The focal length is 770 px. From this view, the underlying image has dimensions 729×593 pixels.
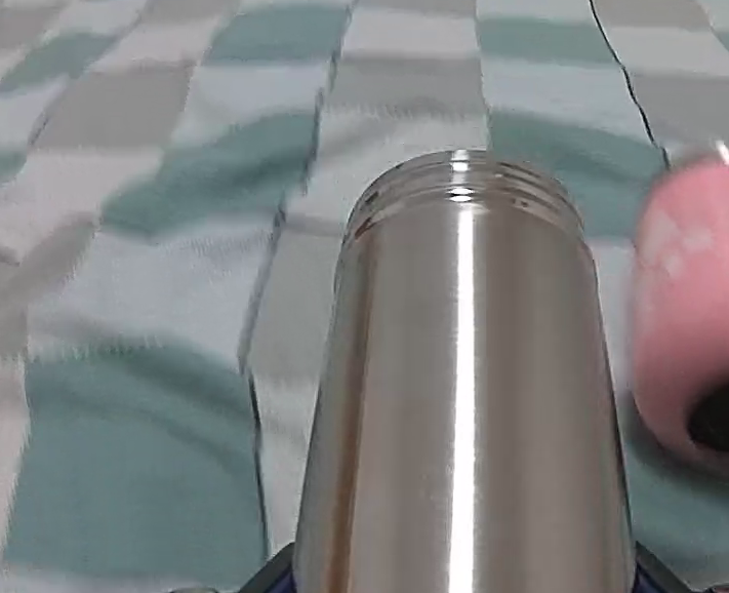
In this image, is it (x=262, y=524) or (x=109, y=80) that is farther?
(x=109, y=80)

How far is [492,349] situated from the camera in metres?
0.125

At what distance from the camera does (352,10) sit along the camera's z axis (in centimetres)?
59.2

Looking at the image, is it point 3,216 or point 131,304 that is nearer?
point 131,304

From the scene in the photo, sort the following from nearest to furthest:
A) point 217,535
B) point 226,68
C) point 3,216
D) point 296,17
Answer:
1. point 217,535
2. point 3,216
3. point 226,68
4. point 296,17

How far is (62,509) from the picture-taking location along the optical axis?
26.0 cm

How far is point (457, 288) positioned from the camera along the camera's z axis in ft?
0.442

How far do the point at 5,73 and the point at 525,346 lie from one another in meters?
0.598

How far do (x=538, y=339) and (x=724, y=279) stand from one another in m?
0.132

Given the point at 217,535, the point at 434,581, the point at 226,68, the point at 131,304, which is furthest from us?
the point at 226,68

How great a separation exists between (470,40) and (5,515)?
0.445 metres

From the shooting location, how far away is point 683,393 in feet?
0.754

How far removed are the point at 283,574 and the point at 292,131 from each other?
0.350m

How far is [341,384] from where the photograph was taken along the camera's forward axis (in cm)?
13.2

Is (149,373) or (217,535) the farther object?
(149,373)

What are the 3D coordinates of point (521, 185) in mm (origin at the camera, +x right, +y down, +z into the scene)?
(32, -23, 155)

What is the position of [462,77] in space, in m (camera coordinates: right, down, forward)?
(0.062, -0.146, 0.494)

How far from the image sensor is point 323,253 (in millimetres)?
359

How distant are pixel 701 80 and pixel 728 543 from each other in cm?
38.3

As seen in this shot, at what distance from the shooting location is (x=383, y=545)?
10.6cm

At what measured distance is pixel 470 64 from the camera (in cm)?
51.2

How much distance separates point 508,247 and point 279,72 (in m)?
0.404

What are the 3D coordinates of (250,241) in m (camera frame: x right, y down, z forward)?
(-0.055, -0.027, 0.366)
